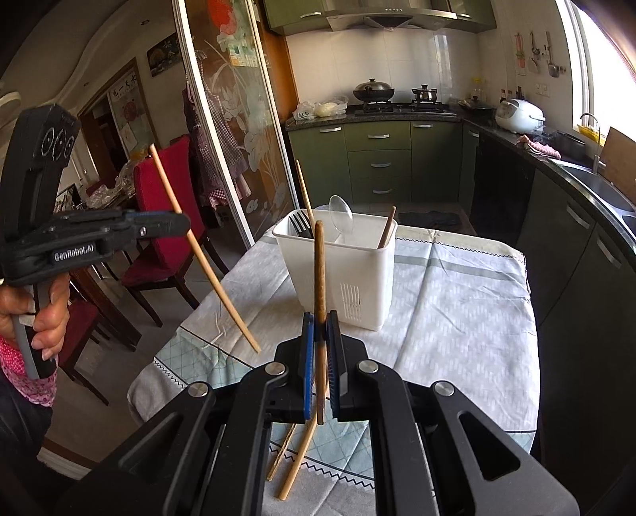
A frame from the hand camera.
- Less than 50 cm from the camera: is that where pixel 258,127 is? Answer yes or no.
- no
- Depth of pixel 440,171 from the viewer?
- 160 cm
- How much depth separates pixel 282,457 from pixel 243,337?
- 15 cm
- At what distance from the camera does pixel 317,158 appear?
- 172 cm
